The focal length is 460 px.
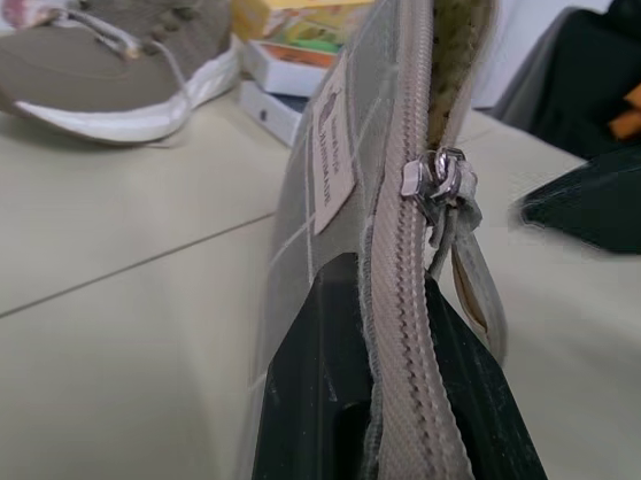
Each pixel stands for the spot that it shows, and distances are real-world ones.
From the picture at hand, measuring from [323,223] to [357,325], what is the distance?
54mm

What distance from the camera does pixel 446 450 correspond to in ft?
0.18

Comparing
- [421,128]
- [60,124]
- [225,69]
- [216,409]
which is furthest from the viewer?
[225,69]

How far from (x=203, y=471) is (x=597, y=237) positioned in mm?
138

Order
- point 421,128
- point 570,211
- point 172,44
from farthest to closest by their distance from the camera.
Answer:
point 172,44
point 570,211
point 421,128

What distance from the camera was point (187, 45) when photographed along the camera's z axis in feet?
1.13

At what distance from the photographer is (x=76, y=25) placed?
0.982ft

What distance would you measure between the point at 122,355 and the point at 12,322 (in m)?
0.05

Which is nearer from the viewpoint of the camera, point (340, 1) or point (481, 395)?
point (481, 395)

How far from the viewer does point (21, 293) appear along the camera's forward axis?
7.51 inches

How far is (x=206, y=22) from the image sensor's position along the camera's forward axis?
35.8cm

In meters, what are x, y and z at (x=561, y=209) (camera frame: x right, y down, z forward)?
(0.060, -0.008, 0.112)

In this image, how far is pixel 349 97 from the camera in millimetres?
128

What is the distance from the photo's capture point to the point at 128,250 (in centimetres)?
22.7

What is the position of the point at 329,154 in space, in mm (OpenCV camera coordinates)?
(2, -24, 129)

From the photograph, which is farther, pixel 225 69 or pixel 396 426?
pixel 225 69

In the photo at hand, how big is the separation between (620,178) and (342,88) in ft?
0.26

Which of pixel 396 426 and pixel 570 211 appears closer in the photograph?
pixel 396 426

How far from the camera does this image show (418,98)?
0.265ft

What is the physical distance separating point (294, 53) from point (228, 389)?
0.35 metres

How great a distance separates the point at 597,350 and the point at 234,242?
204mm

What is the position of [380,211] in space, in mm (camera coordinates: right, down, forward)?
(10, -5, 73)

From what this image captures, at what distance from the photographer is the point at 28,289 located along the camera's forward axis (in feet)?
0.63
